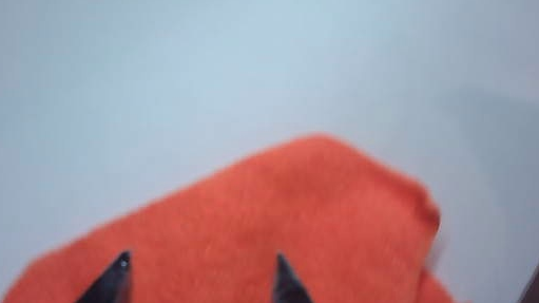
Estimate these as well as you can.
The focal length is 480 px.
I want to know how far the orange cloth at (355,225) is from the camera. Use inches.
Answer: Approximately 8.0 inches.
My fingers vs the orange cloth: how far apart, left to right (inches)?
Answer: Just about 2.1 inches right.
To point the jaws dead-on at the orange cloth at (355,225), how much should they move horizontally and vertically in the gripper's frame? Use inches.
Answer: Move the gripper 2.1 inches right and 2.8 inches down.
